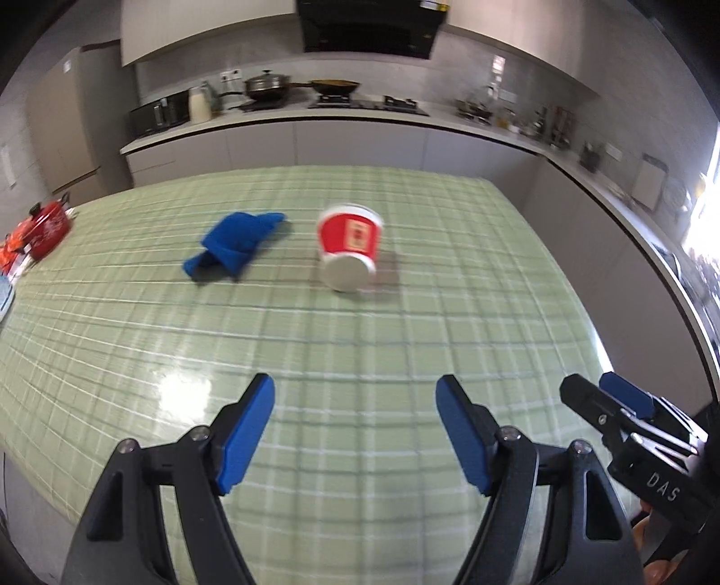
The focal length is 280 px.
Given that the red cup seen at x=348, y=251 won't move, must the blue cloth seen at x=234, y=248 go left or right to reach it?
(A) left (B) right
(B) right
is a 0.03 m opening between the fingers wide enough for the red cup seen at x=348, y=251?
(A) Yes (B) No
(B) No
